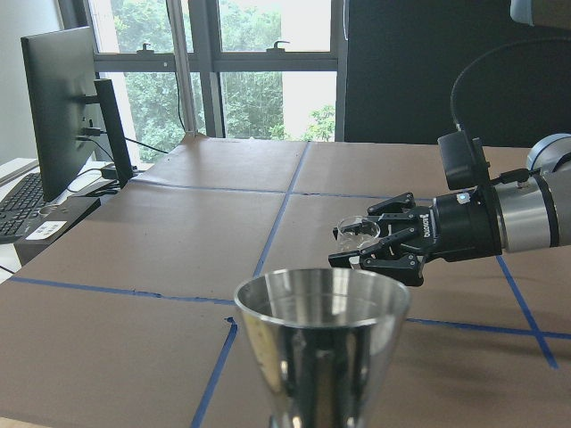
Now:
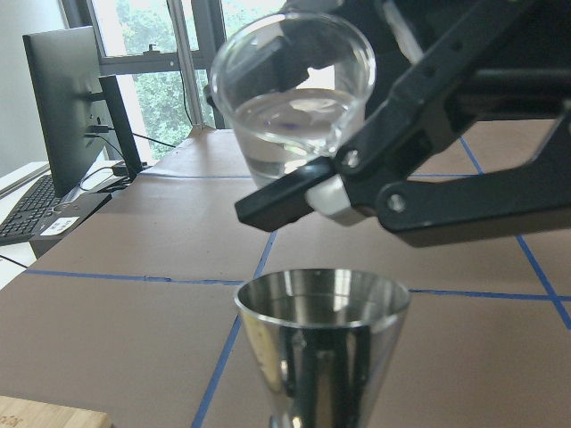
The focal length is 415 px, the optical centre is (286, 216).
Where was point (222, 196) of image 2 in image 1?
[214, 209]
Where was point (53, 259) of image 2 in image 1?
[40, 266]
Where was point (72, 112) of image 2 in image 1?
[65, 114]
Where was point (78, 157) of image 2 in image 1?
[68, 160]
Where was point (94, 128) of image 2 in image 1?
[85, 131]
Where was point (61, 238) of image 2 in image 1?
[47, 244]
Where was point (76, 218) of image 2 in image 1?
[63, 223]
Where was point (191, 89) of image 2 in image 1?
[185, 94]
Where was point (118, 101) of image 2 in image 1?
[112, 104]
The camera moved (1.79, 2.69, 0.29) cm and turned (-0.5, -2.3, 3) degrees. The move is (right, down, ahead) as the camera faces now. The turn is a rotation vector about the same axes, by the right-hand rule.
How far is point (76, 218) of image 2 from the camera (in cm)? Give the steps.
Match in image 1: (63, 223)
Lens distortion: small
Without the rotation = (63, 223) rotated by (0.5, 2.3, -3) degrees = (85, 230)
Disparity in y = 230 - 218 = 12 px
Pixels from centre = 230 - 216 = 14 px
Depth = (focal length * move down - pixels from centre * move ahead) / disparity = (415 * 2.69 - 14 * 0.29) / 12 = (1116.35 - 4.06) / 12 = 1112.29 / 12 = 92.7 cm
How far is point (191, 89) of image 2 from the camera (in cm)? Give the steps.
Match in image 1: (185, 94)
Lens distortion: small
Without the rotation = (185, 94) rotated by (0.5, 2.3, -3) degrees = (196, 96)
Disparity in y = 96 - 89 = 7 px, too small to triangulate
Depth by eye ≈ 126.4 cm
